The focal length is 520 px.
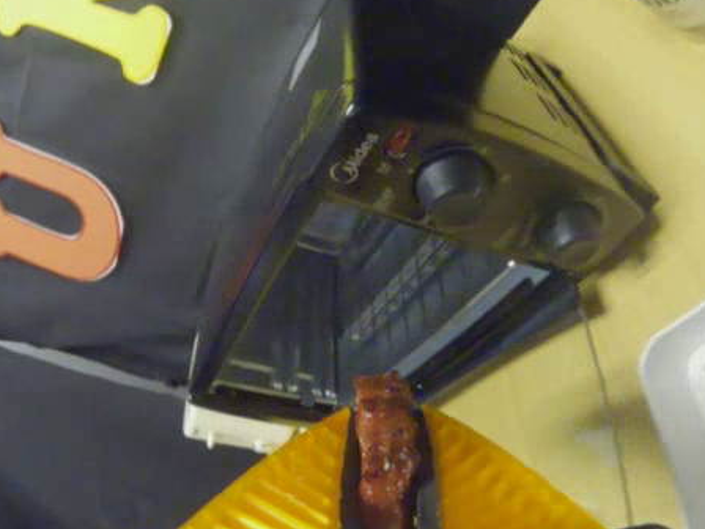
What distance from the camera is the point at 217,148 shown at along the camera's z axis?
668mm

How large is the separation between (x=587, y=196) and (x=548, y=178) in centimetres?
3.1

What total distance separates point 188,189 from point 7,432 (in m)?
0.704

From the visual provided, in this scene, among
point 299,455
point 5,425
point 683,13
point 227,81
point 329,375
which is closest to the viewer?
point 299,455

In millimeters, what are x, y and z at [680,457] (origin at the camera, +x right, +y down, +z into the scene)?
(152, 109, 184)

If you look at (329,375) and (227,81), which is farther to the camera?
(227,81)

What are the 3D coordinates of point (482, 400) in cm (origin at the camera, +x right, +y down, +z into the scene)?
(11.3, 13.8, 41.8)

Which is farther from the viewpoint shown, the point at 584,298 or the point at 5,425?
the point at 5,425

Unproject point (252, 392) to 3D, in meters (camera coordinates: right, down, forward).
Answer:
(-0.083, 0.121, 0.397)

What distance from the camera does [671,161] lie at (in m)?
0.275

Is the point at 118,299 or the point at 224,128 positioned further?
the point at 118,299

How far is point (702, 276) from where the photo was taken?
9.41 inches

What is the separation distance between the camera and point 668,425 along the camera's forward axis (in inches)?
7.67

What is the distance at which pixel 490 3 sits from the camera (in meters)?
0.495

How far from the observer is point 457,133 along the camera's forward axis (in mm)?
204

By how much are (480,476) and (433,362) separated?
1.011ft

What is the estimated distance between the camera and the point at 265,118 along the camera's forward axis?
2.092ft

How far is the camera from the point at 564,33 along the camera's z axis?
16.27 inches

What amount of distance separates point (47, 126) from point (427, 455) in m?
0.770

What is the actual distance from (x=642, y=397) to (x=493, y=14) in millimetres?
493

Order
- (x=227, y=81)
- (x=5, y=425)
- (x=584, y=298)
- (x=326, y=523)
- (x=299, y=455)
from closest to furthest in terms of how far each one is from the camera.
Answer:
(x=326, y=523) < (x=299, y=455) < (x=584, y=298) < (x=227, y=81) < (x=5, y=425)

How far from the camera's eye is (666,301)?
0.859 ft

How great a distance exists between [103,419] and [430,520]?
0.904m
